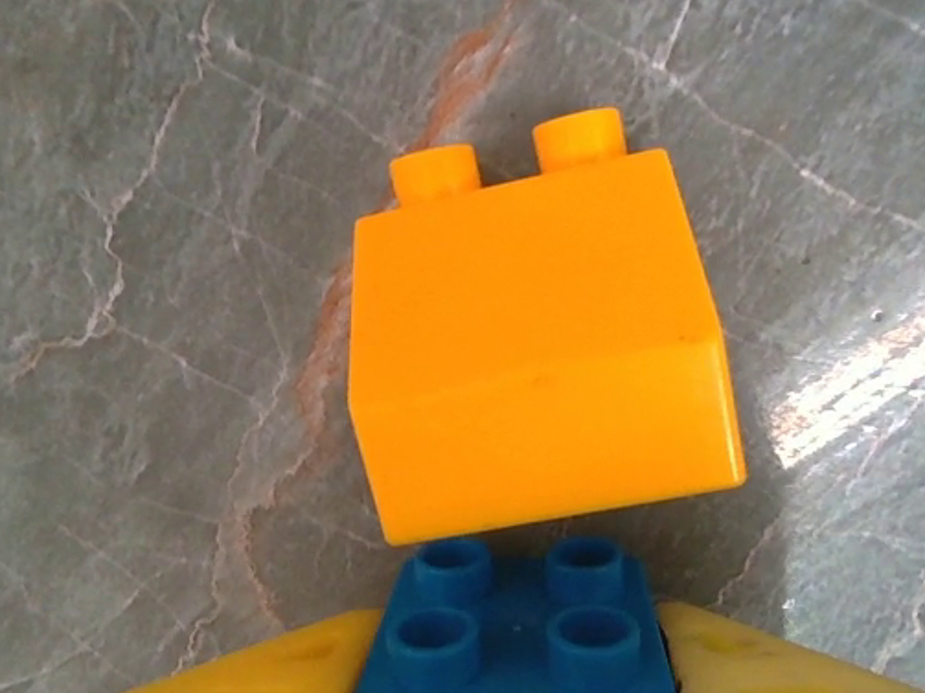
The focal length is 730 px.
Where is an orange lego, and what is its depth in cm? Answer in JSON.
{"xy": [537, 364], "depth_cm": 6.0}
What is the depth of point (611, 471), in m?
0.061
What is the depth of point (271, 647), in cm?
8.0
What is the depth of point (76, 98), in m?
0.088
